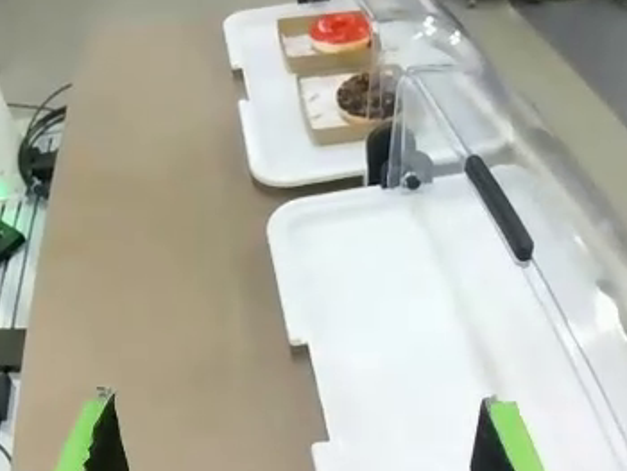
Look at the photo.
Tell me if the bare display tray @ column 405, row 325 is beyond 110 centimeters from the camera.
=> No.
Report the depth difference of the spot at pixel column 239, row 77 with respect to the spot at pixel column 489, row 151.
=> 44.4 centimeters.
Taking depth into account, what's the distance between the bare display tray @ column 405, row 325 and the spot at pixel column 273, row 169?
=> 25.2 centimeters.
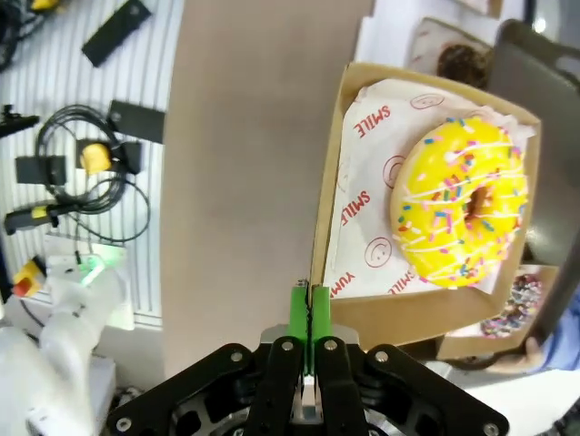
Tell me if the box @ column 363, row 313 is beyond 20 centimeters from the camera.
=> No.
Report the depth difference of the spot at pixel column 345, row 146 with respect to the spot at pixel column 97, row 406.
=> -138.5 centimeters.
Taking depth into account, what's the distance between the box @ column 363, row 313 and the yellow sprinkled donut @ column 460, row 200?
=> 7.8 centimeters.
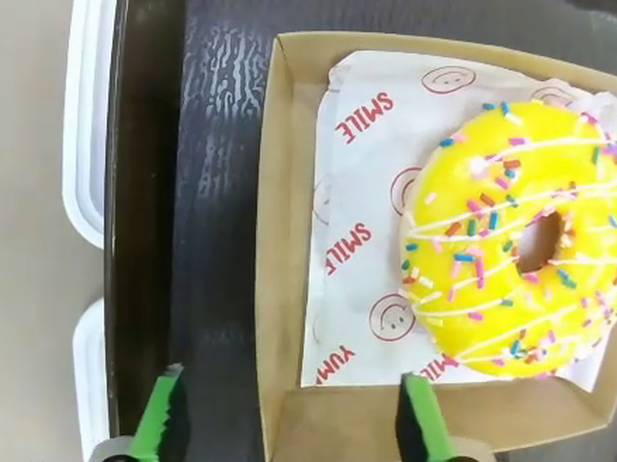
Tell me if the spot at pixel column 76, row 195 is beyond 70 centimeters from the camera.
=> No.
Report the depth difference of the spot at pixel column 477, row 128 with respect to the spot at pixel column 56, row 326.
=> -21.4 centimeters.
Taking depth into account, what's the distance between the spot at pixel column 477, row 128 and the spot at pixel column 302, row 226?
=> 6.6 centimeters.
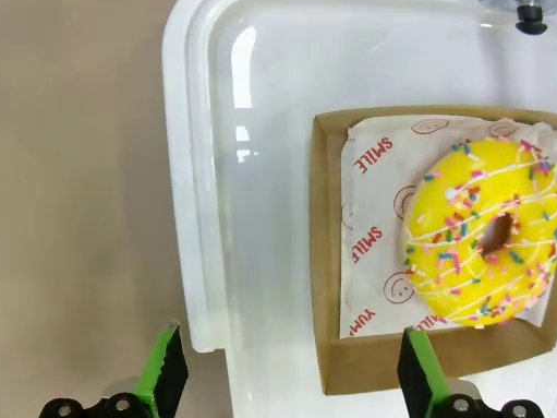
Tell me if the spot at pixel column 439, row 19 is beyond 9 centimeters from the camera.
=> Yes.
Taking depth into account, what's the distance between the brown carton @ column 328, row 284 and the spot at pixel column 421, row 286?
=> 4.7 centimeters.
